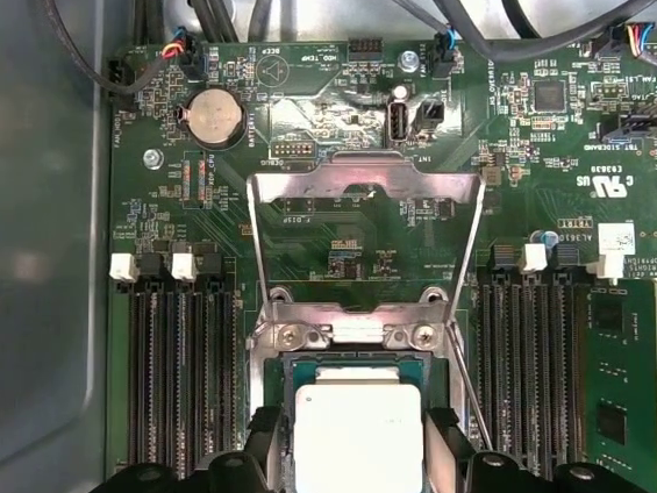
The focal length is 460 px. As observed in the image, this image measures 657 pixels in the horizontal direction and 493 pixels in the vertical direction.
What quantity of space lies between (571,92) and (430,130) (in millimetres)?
54

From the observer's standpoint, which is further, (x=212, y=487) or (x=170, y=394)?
(x=170, y=394)

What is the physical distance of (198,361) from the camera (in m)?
0.163

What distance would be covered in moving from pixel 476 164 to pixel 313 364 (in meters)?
0.092

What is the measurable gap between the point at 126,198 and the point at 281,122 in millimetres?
64

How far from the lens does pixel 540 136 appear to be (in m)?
0.168

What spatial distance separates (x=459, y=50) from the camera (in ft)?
0.559

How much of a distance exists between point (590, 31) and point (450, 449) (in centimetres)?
14.8

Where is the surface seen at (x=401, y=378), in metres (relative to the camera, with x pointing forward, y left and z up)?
(0.158, -0.025, -0.045)

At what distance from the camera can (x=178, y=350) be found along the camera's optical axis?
0.537ft

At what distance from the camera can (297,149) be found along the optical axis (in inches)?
6.67

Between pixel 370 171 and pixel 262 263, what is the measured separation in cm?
5.0

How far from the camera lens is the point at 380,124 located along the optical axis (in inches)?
6.66

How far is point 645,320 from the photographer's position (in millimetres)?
132

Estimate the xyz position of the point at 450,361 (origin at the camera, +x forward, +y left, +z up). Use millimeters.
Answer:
(162, -43, -40)

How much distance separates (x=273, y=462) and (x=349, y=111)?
12.0 centimetres

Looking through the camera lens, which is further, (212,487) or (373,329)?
(373,329)

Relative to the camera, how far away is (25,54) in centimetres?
12.8

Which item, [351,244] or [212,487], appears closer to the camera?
[212,487]

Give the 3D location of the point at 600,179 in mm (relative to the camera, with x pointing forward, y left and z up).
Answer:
(167, -99, 24)

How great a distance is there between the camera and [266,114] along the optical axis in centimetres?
17.0
